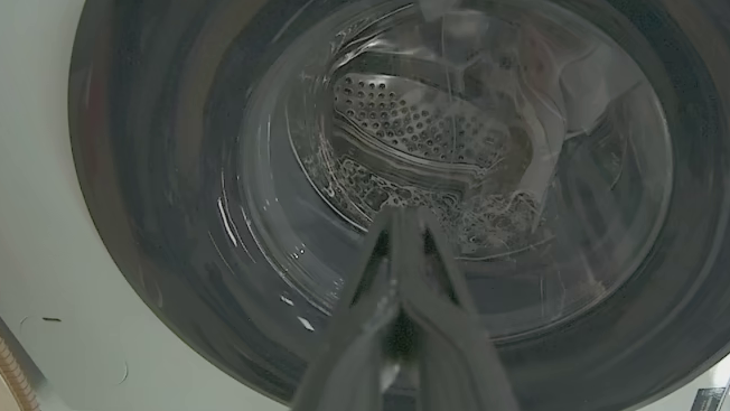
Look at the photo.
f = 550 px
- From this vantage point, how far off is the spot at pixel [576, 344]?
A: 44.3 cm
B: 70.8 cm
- A
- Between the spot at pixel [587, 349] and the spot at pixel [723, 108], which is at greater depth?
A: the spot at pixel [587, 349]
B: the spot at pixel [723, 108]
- A
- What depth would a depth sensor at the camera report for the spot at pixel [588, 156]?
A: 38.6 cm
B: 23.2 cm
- A
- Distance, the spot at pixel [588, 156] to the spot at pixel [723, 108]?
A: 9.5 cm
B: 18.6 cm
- A
